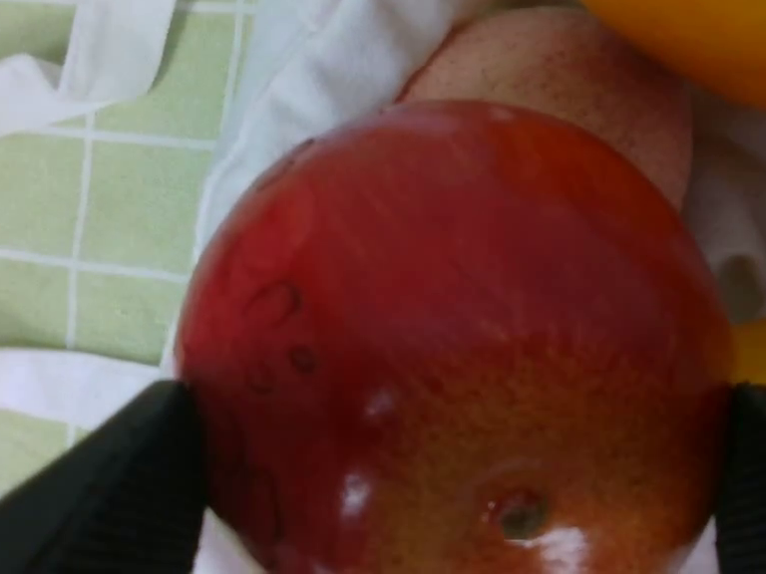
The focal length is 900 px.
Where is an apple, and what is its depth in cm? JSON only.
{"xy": [449, 255], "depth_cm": 9.8}
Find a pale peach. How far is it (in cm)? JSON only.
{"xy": [569, 71], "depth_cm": 16.7}
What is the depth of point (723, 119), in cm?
21.2
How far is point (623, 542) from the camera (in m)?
0.101
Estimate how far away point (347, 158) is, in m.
0.108
